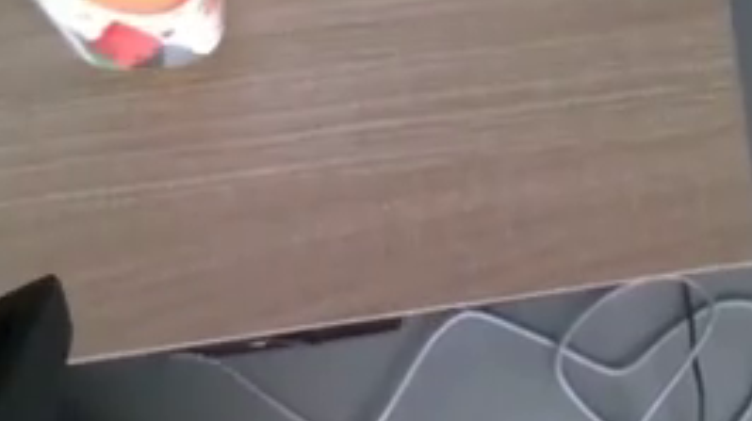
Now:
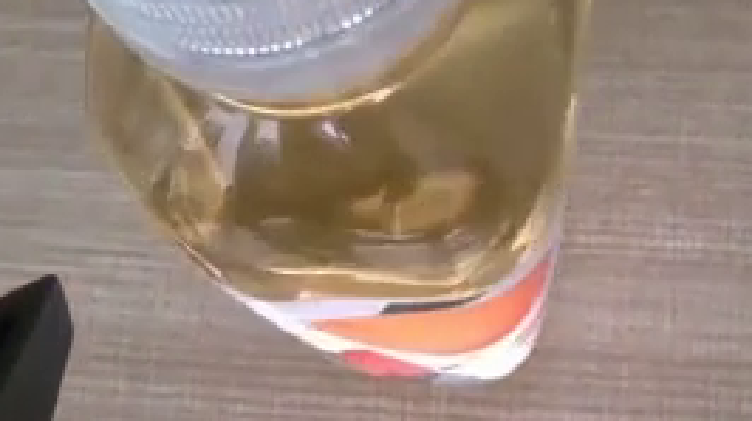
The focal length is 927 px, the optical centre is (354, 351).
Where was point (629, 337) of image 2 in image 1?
[285, 24]
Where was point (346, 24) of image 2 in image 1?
out of view
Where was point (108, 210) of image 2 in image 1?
out of view
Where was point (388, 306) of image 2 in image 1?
out of view
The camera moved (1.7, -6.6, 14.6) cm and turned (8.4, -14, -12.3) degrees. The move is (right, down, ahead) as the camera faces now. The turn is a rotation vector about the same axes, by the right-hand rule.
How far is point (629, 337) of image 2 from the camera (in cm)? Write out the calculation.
In image 1: (285, 24)
Lens distortion: small
Without the rotation = (285, 24) rotated by (-8.4, 14, 12.3) degrees = (566, 182)
Parallax in y = 182 - 337 = -155 px
Pixels from centre = 182 - 351 = -169 px
Depth = (focal length * move down - pixels from centre * move ahead) / parallax = (927 * (-6.6) - (-169) * 14.6) / (-155) = (-6118.2 - (-2467.4)) / (-155) = -3650.8 / (-155) = 23.6 cm
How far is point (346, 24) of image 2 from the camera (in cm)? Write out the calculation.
In image 1: out of view, so can't triangulate
Depth by eye ≈ 7.2 cm
